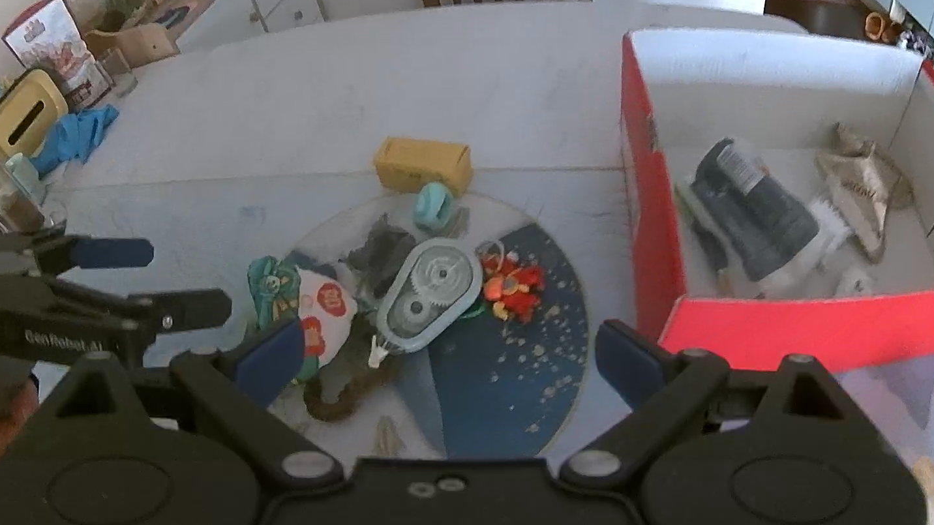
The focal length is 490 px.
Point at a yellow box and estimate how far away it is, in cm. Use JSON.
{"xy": [406, 165], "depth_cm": 37.8}
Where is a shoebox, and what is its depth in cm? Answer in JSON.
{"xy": [696, 89], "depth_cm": 32.7}
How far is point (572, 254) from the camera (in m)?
0.333
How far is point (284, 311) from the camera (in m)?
0.275
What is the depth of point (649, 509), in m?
0.046
